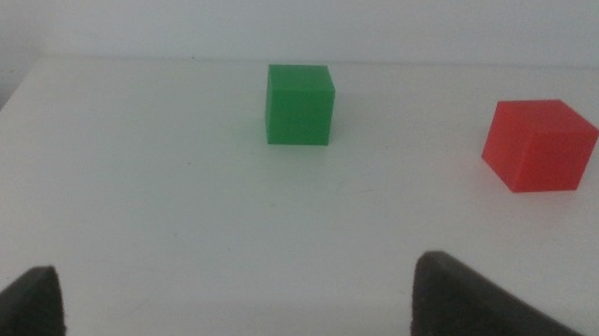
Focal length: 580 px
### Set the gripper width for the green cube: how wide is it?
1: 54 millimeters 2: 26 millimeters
1

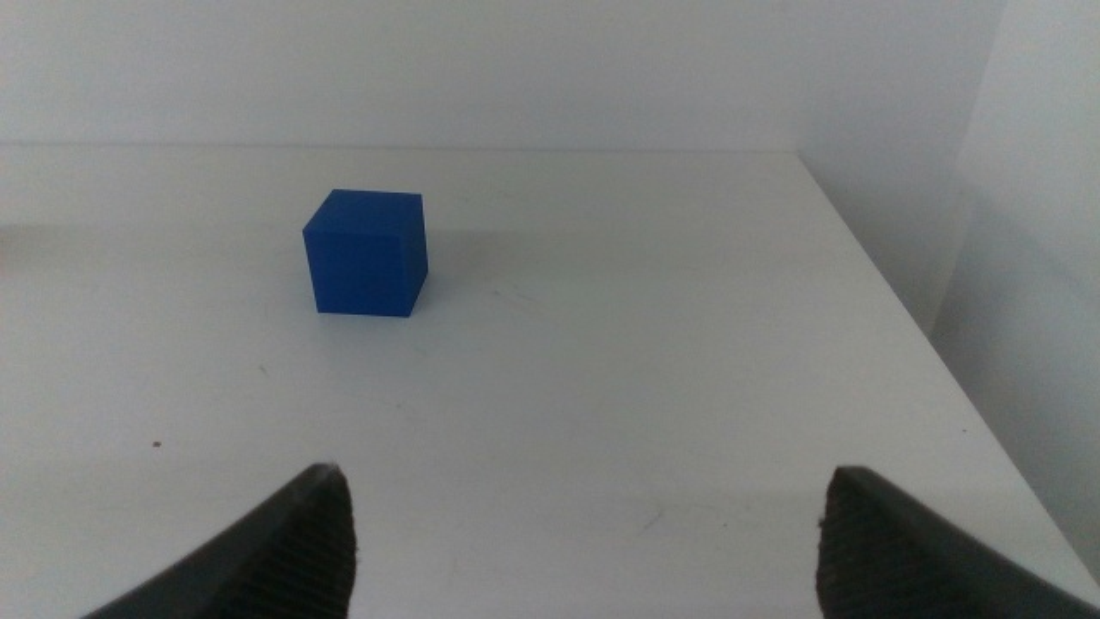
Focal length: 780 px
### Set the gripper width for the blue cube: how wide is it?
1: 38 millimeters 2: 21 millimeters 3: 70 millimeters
3

